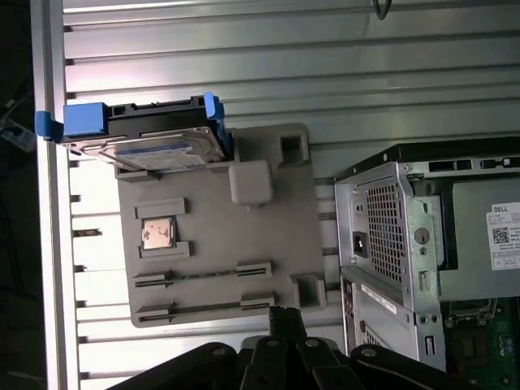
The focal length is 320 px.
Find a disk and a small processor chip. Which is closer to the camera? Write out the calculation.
Disk: at (158, 146), depth ≈ 23.9 cm
Small processor chip: at (156, 232), depth ≈ 34.6 cm
Compare the depths: 23.9 < 34.6
Closer to the camera: disk
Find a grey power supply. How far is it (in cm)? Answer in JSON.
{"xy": [488, 236], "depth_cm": 20.6}
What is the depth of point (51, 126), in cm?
20.5
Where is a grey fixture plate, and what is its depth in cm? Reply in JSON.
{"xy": [218, 236], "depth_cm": 35.5}
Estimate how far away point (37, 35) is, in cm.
36.9
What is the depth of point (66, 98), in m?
0.369
